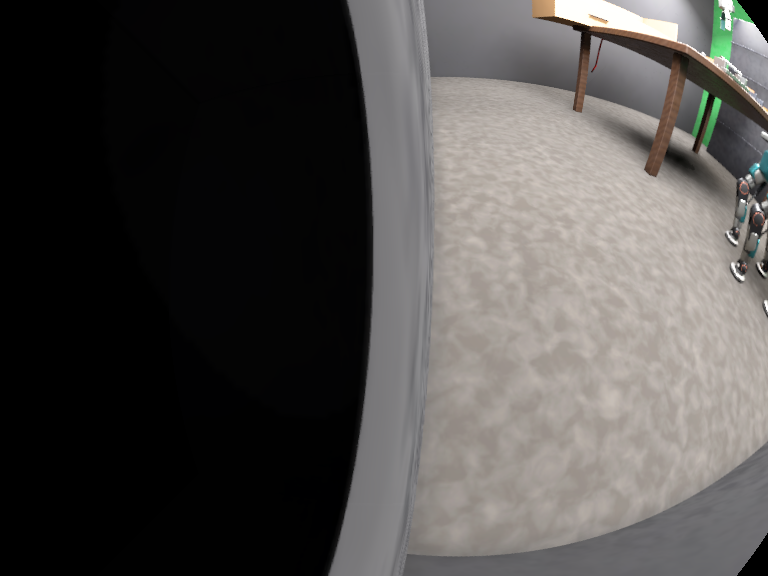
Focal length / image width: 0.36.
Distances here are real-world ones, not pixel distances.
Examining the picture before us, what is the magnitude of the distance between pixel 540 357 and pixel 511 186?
595 millimetres

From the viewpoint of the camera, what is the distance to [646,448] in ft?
0.915

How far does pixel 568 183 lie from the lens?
0.790 metres

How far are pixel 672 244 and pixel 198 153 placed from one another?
115.8 centimetres

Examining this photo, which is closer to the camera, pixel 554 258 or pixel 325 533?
pixel 325 533

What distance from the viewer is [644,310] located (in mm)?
452

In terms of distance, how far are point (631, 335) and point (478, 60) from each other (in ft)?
9.886

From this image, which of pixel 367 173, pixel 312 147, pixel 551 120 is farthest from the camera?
pixel 551 120

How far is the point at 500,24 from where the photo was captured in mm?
1667

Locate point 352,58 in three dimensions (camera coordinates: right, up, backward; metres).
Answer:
(-0.027, 0.195, -0.175)

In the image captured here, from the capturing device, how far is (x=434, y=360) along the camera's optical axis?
480 mm

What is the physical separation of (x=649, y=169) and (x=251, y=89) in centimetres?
164.8

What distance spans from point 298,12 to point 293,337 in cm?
17.2

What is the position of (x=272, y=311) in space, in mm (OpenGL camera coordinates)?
(-46, -10, -107)

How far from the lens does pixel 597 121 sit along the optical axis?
51.57 inches

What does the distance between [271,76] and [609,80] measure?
12.617 ft

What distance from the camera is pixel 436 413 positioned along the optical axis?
1.374 ft

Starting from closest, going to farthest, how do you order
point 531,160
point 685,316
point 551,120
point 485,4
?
point 685,316 → point 531,160 → point 551,120 → point 485,4

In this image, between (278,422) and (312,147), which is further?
(312,147)

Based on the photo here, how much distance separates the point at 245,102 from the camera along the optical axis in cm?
7.4

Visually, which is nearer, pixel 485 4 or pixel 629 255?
pixel 629 255

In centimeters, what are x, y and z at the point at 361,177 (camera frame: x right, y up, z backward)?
(-2.0, 9.7, -22.8)

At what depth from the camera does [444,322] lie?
1.725 feet
